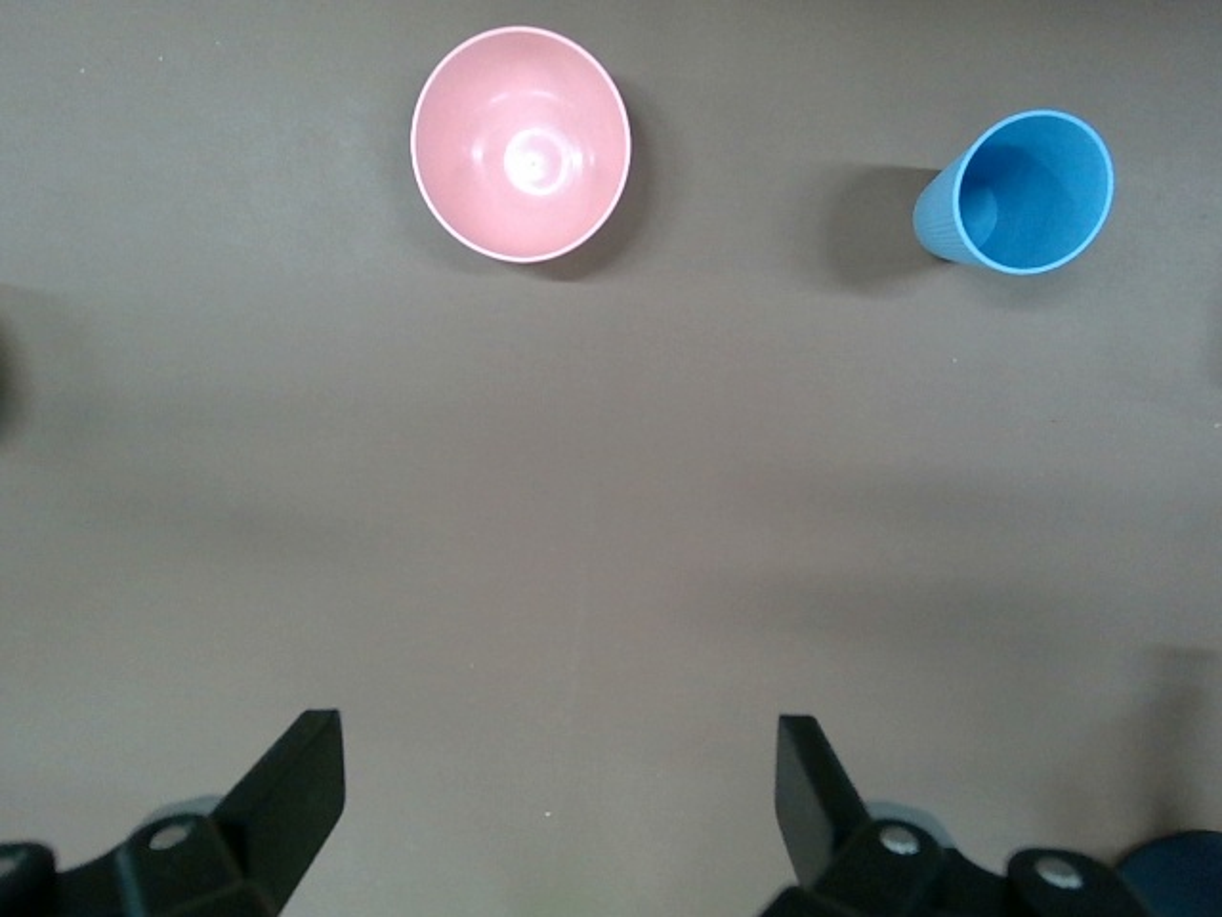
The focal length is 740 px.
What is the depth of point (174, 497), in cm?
56.9
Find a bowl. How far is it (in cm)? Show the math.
Location: (520, 123)
Edges: (440, 63), (600, 224)
Size in the image = sqrt((600 - 440)**2 + (224 - 63)**2) = 227 px
True size ~ 13.5 cm
Depth = focal length * true size / size in the image = 740 * 13.5 / 227 = 44.0 cm
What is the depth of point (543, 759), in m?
0.600
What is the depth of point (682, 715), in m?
0.585
